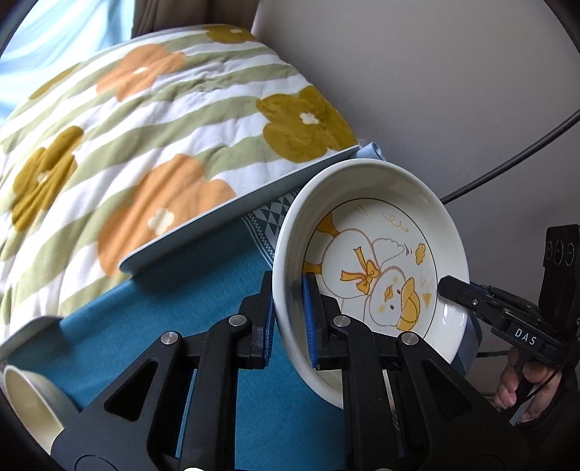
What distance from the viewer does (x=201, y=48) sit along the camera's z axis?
1.661 feet

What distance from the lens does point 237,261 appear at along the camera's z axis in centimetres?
18.2

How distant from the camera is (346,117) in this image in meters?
0.708

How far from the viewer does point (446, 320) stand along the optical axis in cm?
13.8

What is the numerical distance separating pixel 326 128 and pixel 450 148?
35.0 centimetres

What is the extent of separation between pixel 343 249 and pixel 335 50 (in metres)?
0.746

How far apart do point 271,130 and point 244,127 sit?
0.202ft

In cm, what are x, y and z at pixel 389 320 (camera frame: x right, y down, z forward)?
(7.2, 7.0, 13.7)

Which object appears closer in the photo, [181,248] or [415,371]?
[415,371]

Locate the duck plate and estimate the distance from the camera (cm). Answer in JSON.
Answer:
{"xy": [373, 261], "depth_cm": 14.6}

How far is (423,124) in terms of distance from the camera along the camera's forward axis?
50.0 centimetres

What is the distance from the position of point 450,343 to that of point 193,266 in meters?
0.215

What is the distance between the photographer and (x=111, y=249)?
0.946ft

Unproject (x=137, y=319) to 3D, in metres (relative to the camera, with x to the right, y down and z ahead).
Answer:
(-0.122, 0.078, 0.135)

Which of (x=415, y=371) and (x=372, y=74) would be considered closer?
(x=415, y=371)

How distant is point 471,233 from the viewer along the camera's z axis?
0.512 meters

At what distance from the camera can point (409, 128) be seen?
0.545 m

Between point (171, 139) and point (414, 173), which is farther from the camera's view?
point (414, 173)
